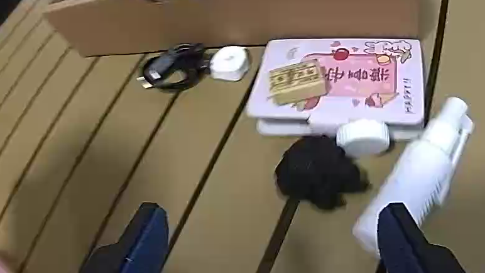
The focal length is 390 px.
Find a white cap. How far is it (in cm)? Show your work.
Location: (365, 137)
Endpoints: (336, 142), (389, 133)
Apparent size = sqrt((389 - 336)^2 + (142 - 133)^2) = 54 px
Real size ≈ 2.9 cm
Distance from the camera = focal length * real size / apparent size = 390 * 2.9 / 54 = 20.9 cm
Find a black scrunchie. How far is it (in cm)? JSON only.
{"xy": [319, 172], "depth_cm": 19.7}
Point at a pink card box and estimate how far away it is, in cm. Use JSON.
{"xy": [343, 80], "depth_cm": 22.8}
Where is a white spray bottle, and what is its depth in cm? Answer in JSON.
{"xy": [418, 172], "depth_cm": 18.0}
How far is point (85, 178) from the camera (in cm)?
26.4
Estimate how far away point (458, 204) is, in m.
0.188
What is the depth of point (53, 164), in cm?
28.1
